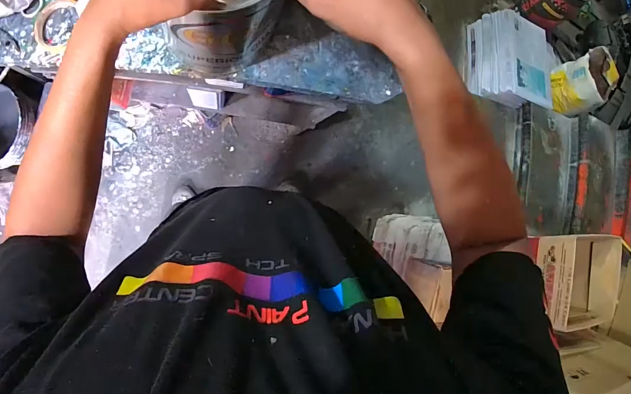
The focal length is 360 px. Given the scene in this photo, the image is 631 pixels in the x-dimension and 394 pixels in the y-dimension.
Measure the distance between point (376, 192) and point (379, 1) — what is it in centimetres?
132.5

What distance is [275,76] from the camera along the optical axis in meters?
0.499

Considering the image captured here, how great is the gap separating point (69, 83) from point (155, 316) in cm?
20.7

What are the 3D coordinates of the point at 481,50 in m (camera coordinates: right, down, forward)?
(0.828, -0.652, 1.491)

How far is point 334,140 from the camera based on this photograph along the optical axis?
1.480 meters

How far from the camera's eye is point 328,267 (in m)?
0.298

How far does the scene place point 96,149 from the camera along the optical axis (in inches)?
11.61

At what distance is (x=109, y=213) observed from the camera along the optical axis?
4.157 feet

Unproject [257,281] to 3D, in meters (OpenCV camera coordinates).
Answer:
(-0.043, 0.066, 0.276)

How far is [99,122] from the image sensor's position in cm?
28.4

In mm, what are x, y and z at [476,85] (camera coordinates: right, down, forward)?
(782, -490, 1526)

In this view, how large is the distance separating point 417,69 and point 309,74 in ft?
0.948

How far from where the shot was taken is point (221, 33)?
366 mm

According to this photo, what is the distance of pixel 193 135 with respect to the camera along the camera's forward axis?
1.326 meters

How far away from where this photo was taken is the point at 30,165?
25.0 centimetres
